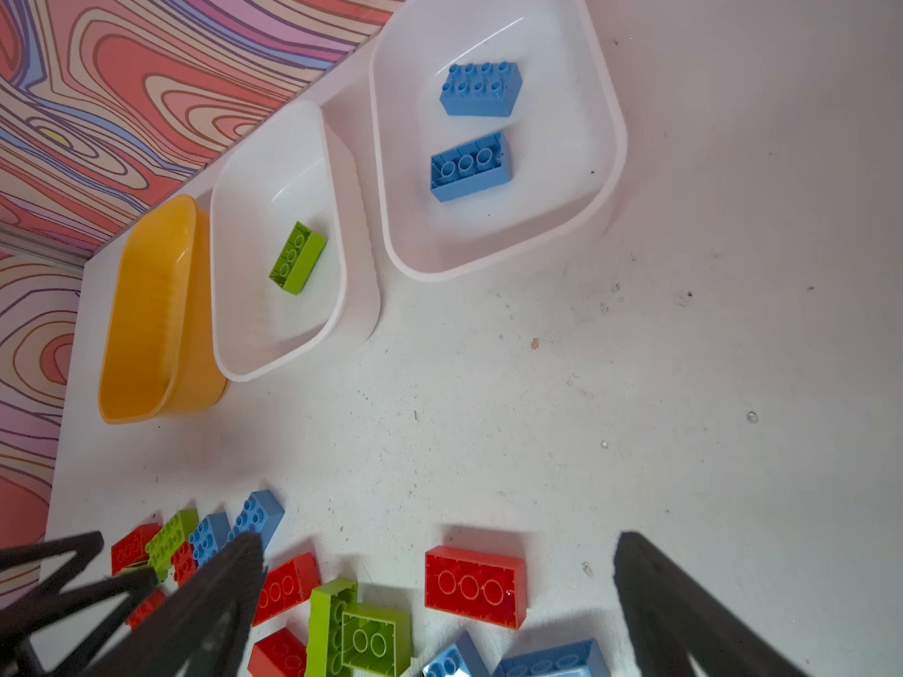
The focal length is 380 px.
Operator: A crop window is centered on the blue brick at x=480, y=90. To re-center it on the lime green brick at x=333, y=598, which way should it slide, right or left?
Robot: Left
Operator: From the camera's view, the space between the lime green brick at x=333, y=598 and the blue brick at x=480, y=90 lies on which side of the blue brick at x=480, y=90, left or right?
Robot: Left
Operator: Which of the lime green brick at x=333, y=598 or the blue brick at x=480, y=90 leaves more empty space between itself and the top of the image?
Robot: The lime green brick
